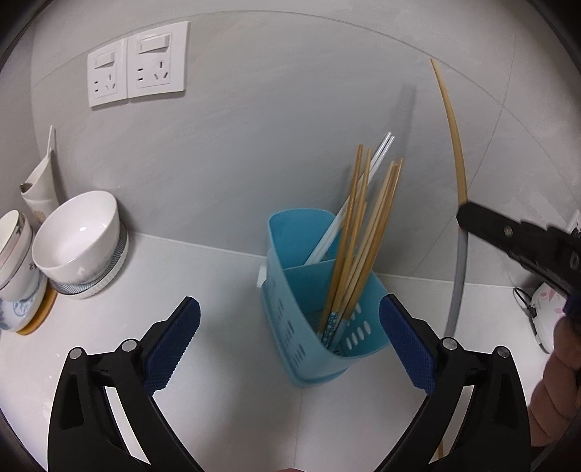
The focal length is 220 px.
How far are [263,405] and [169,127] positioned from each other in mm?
337

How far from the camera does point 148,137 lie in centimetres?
22.3

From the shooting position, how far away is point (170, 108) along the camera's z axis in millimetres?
200

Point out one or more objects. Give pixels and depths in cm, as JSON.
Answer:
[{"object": "desk", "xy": [217, 290], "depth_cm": 29.7}, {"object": "blue holder", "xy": [320, 290], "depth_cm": 22.6}]

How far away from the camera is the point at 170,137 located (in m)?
0.225

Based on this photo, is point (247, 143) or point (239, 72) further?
point (247, 143)

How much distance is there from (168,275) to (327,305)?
237mm

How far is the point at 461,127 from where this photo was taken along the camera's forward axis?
181mm

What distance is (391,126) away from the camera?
0.660 ft

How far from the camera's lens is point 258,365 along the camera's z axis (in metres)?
0.232

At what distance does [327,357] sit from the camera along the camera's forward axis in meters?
0.136

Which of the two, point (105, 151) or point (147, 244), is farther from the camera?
point (147, 244)

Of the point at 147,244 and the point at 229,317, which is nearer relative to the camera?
the point at 229,317

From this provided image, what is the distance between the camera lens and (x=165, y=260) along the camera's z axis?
0.316 meters

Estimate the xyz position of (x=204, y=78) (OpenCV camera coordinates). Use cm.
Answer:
(-8.8, -16.8, 17.9)

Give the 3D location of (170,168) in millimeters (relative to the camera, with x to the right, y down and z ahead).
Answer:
(-155, -92, 254)

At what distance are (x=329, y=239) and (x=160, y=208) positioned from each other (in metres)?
0.254

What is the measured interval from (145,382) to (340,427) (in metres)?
0.238
